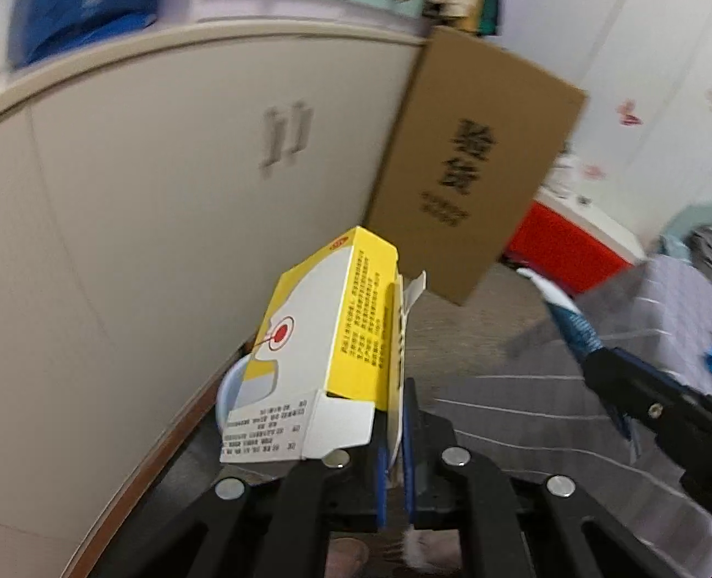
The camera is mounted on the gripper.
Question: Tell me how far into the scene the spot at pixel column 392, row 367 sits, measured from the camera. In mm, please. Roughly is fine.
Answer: 105 mm

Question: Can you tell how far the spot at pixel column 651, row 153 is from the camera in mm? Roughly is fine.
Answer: 1000 mm

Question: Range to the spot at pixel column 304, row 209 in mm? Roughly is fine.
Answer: 759 mm

